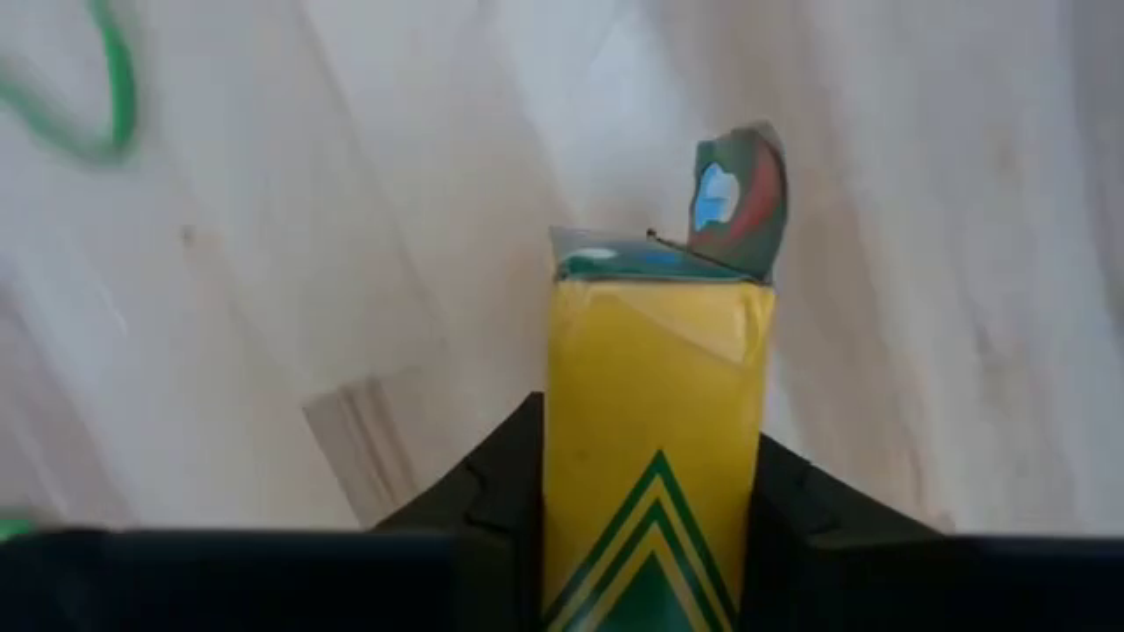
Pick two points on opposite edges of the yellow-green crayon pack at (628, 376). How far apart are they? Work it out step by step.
Real span ≈ 2.7 cm
Endpoints: (548, 374), (764, 382)
Span in the image = sqrt((764 - 548)^2 + (382 - 374)^2) = 216 px
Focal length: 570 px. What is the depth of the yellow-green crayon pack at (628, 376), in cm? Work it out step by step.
Distance = focal length * real span / span in the image = 570 * 2.7 / 216 = 7.1 cm
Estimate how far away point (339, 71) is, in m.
0.143
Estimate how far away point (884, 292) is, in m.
0.173
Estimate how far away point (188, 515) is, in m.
0.159
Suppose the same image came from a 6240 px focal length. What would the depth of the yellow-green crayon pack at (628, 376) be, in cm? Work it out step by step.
Distance = focal length * real span / span in the image = 6240 * 2.7 / 216 = 78.0 cm
